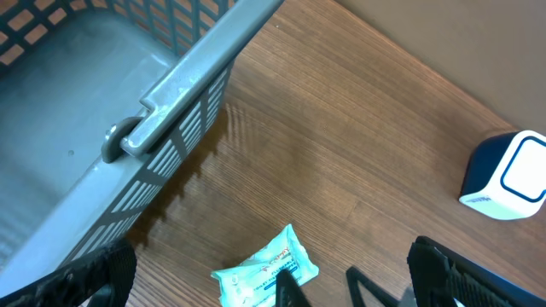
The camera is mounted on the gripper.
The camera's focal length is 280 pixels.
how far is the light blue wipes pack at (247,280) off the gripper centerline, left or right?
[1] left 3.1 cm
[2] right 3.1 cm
[1] left 3.1 cm
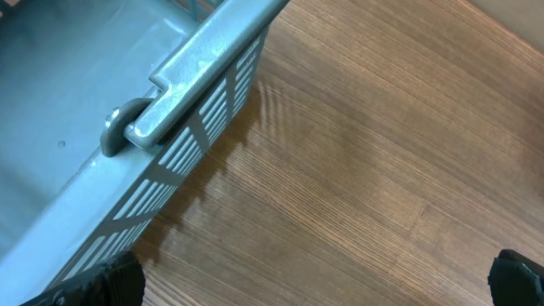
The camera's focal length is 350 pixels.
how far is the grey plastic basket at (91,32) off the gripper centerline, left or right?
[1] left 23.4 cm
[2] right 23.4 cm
[1] left 23.4 cm
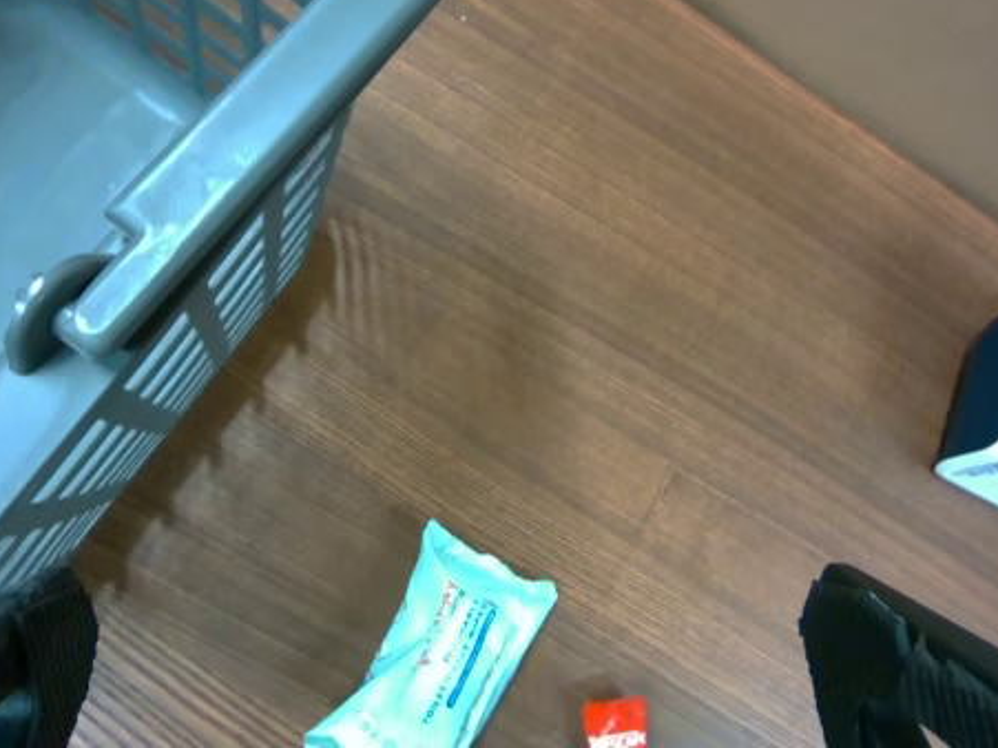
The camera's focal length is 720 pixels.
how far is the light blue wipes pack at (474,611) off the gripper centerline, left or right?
Right 1.2 cm.
